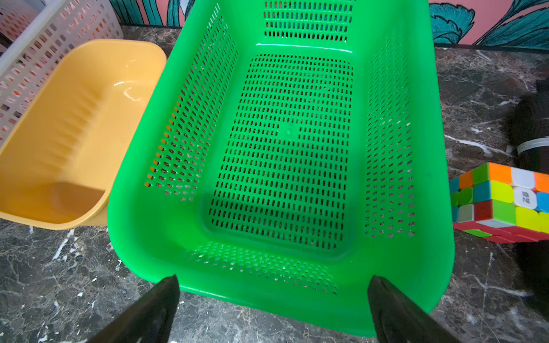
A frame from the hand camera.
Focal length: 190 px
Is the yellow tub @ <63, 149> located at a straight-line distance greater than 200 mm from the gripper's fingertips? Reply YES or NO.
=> YES
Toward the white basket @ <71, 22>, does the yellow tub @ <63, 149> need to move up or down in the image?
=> up
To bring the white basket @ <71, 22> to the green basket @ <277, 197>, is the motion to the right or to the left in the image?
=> right
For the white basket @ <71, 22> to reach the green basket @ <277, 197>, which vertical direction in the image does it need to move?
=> down
